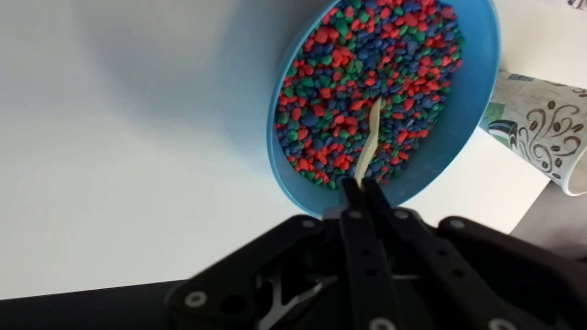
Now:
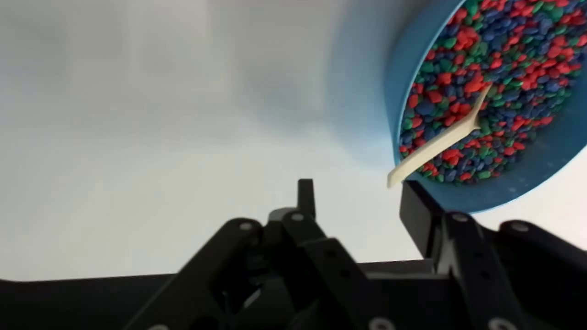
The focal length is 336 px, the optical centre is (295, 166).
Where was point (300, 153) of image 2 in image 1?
[196, 164]
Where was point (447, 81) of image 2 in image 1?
[327, 96]
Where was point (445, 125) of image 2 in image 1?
[333, 136]
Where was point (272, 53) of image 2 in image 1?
[153, 65]
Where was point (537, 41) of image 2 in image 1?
[407, 60]
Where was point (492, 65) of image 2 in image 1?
[366, 82]
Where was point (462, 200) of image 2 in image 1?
hidden
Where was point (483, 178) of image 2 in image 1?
hidden
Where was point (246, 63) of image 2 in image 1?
[125, 74]
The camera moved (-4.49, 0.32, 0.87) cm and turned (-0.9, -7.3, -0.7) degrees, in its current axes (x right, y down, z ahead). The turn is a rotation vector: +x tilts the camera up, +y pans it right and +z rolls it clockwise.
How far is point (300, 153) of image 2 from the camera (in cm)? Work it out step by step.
Same point in image 1: (196, 164)
Lens distortion: small
With the camera's turn undone = (196, 164) rotated by (0.9, 7.3, 0.7) degrees = (241, 158)
Disparity in x = 241 − 300 = -59 px
Pixels from centre = 241 − 295 = -54 px
Depth = (focal length × move right − pixels from centre × move ahead) / disparity = (336 × (-4.49) − (-54) × 0.87) / (-59) = (-1508.64 − (-46.98)) / (-59) = -1461.66 / (-59) = 24.8 cm
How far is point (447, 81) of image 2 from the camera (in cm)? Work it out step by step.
Same point in image 1: (327, 96)
Lens distortion: small
With the camera's turn undone = (327, 96) rotated by (0.9, 7.3, 0.7) degrees = (372, 90)
Disparity in x = 372 − 447 = -75 px
Pixels from centre = 372 − 295 = 77 px
Depth = (focal length × move right − pixels from centre × move ahead) / disparity = (336 × (-4.49) − 77 × 0.87) / (-75) = (-1508.64 − 66.99) / (-75) = -1575.63 / (-75) = 21.0 cm
